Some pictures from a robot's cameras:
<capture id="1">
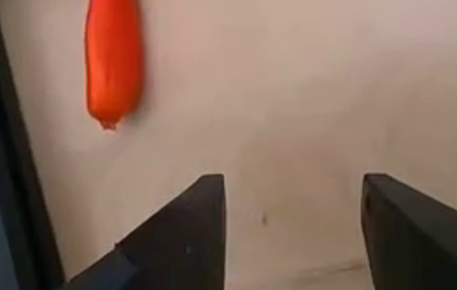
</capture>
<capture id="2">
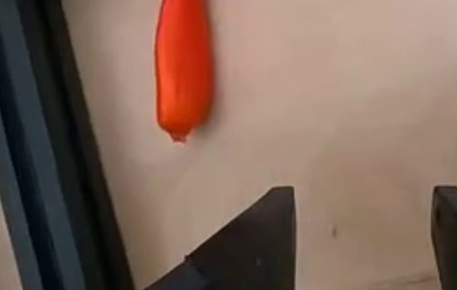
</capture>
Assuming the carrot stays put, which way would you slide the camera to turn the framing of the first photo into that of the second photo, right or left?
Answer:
left
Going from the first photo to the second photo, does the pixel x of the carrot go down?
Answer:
no
